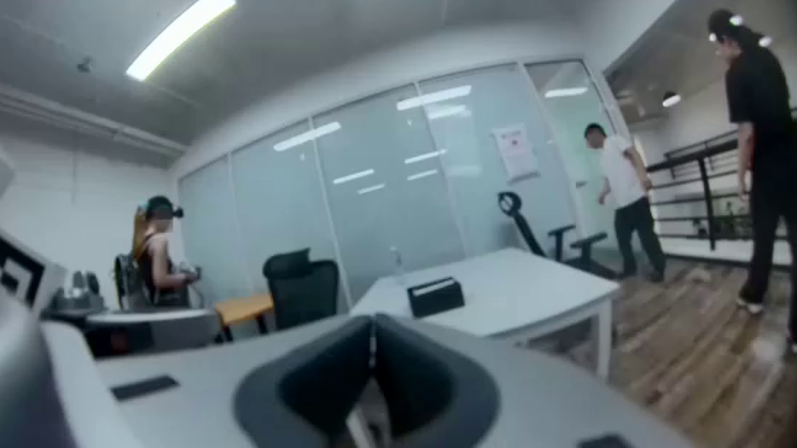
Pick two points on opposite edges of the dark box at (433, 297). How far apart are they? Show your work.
True size ≈ 20.4 cm
Edge pixels: (408, 304), (462, 290)
Size in the image = √((462 - 408)² + (304 - 290)²) = 56 px
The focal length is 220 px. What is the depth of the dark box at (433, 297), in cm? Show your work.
Depth = focal length · true size / size in the image = 220 · 20.4 / 56 = 80.1 cm
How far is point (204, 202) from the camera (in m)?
2.401
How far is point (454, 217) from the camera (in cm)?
174.4
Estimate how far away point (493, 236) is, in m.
1.665
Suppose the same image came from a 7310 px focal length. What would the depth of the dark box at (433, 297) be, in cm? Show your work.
Depth = focal length · true size / size in the image = 7310 · 20.4 / 56 = 2662.9 cm
